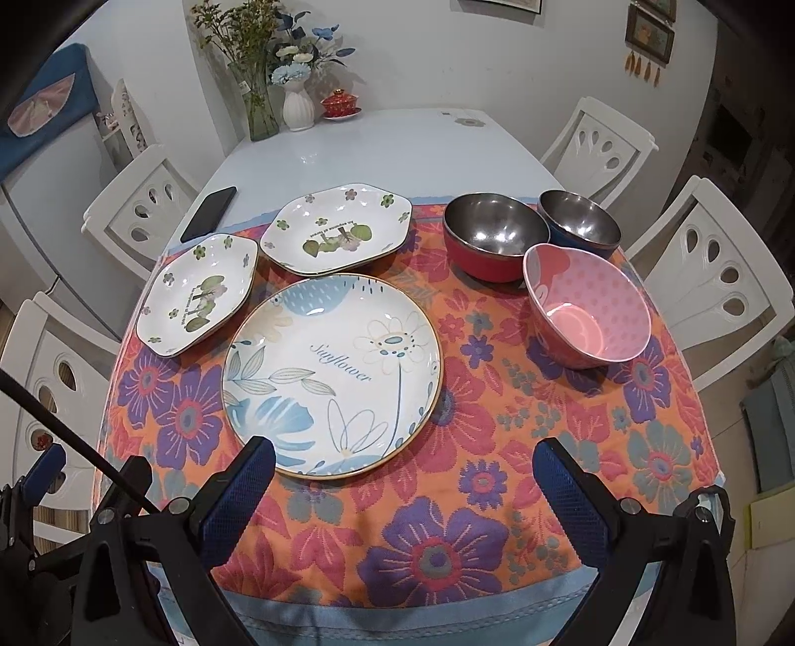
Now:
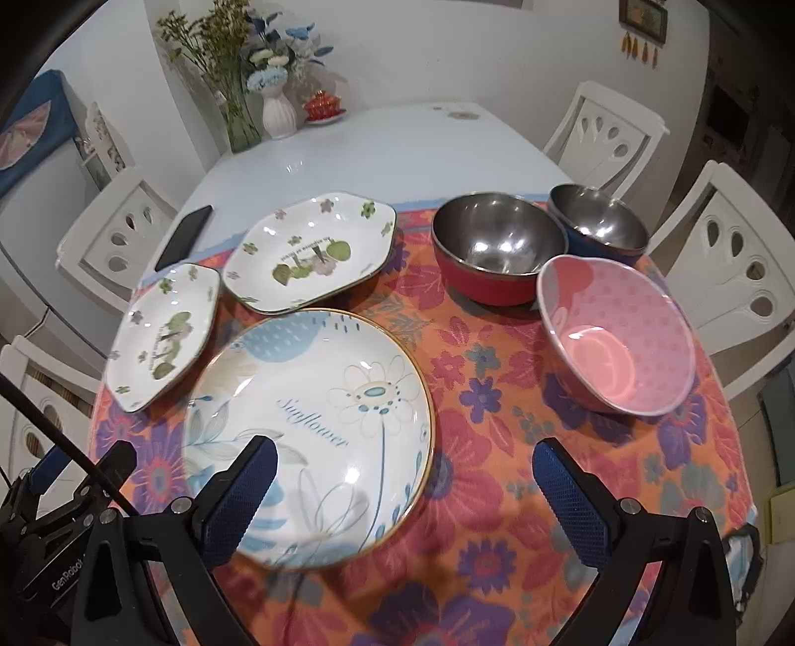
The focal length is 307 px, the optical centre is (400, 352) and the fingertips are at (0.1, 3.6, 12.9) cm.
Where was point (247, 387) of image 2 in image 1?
[283, 335]
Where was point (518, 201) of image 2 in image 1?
[513, 202]
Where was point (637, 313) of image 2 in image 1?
[606, 294]
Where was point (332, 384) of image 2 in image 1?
[358, 334]
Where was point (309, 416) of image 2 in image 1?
[338, 358]
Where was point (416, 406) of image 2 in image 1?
[428, 349]
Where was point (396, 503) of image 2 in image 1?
[411, 421]
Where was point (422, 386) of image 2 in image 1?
[433, 334]
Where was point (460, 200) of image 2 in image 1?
[466, 197]
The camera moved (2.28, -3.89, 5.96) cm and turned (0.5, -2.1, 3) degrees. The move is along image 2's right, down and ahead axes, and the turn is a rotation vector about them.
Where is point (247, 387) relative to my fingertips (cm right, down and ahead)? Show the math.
Match in image 1: (283, 335)
Lens distortion: too large to triangulate
Depth ≈ 24.0 cm
Right of the camera ≈ -13.2 cm
Down from the camera ≈ 3.0 cm
Offset = (right, down, depth) - fingertips = (-13.2, 3.0, 24.0) - (0.1, 3.6, 12.9) = (-13.3, -0.6, 11.1) cm
Would the fingertips close on that exact spot? no
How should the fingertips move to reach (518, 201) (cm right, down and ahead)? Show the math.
Match in image 1: (513, 202)
Lens distortion: too large to triangulate
Depth ≈ 25.6 cm
Right of the camera ≈ 11.5 cm
Down from the camera ≈ -14.6 cm
Offset = (right, down, depth) - fingertips = (11.5, -14.6, 25.6) - (0.1, 3.6, 12.9) = (11.4, -18.2, 12.7) cm
Would the fingertips close on that exact spot? no
